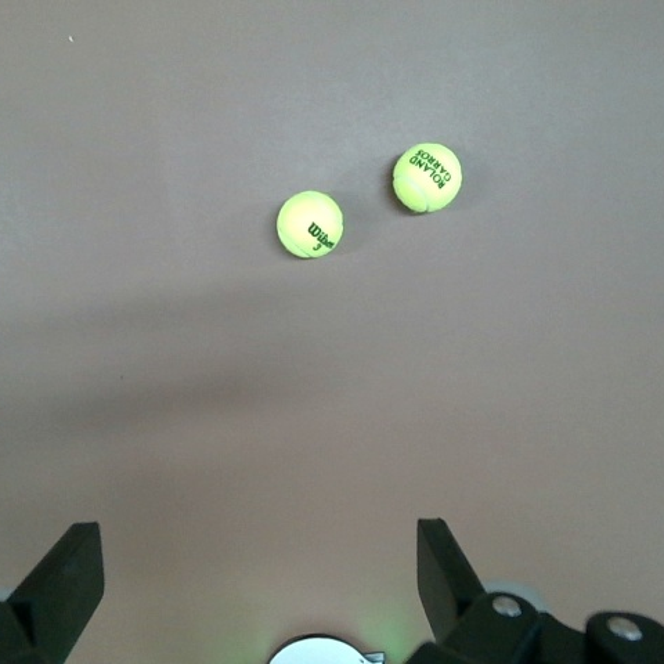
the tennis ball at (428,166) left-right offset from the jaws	Right by 143 mm
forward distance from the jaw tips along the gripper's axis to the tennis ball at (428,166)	376 mm
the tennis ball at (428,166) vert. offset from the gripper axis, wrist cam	Up by 180 mm
